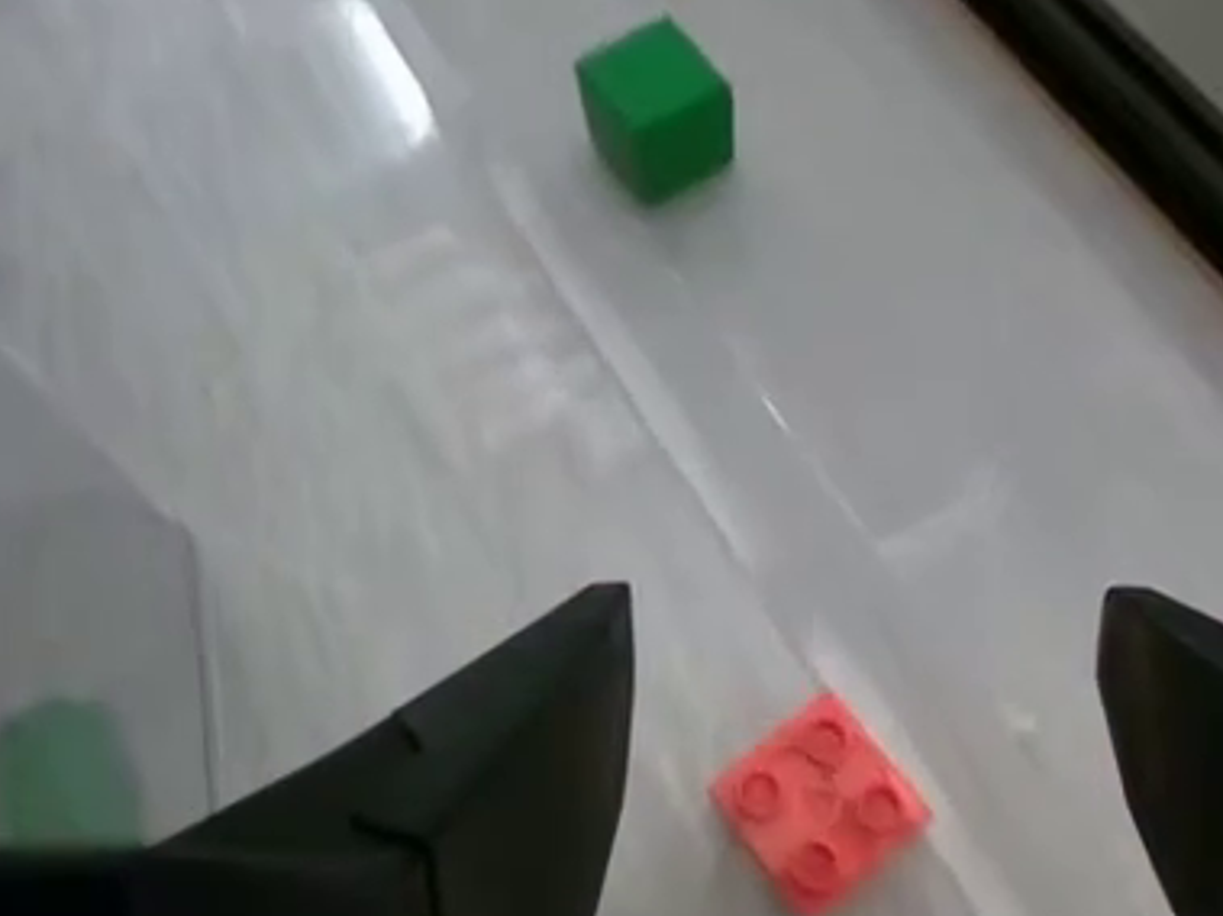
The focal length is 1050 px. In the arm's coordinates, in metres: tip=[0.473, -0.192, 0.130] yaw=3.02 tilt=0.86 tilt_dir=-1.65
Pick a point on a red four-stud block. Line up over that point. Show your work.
Red four-stud block: pixel (821, 801)
Going straight down, the gripper lands at: (843, 822)
Error right in the image ≈ -0.004 m
Error up in the image ≈ 0.003 m
Image right, in the arm's axes = (cos(yaw), sin(yaw)) = (cos(3.02), sin(3.02)) = (-0.993, 0.121)
Image up, in the arm's axes = (-sin(yaw), cos(yaw)) = (-0.121, -0.993)
Move = error right × image right + error up × image up = -0.004 × (-0.993, 0.121) + 0.003 × (-0.121, -0.993) = (0.004, -0.003) m
New position = tip + move = (0.473, -0.192) + (0.004, -0.003) = (0.477, -0.195) m
Distance to move = √(0.004² + (-0.003)²) = 0.005 m
Lined up before the move (within 0.02 m)? 0.005 < 0.02, so yes
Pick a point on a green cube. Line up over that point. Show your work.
Green cube: pixel (656, 104)
Going straight down, the gripper lands at: (843, 822)
Error right in the image ≈ -0.042 m
Error up in the image ≈ 0.173 m
Image right, in the arm's axes = (cos(yaw), sin(yaw)) = (cos(3.02), sin(3.02)) = (-0.993, 0.121)
Image up, in the arm's axes = (-sin(yaw), cos(yaw)) = (-0.121, -0.993)
Move = error right × image right + error up × image up = -0.042 × (-0.993, 0.121) + 0.173 × (-0.121, -0.993) = (0.021, -0.177) m
New position = tip + move = (0.473, -0.192) + (0.021, -0.177) = (0.494, -0.369) m
Distance to move = √(0.021² + (-0.177)²) = 0.178 m
Lined up before the move (within 0.02 m)? 0.178 ≥ 0.02, so no
